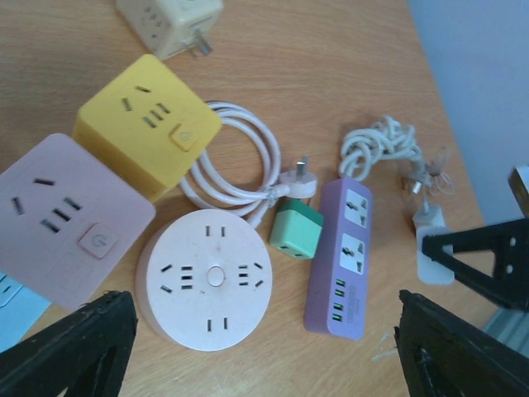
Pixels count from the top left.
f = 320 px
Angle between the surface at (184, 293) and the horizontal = 1 deg
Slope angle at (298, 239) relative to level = 5 deg
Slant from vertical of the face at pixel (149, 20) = 1 deg
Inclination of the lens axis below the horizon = 52 deg
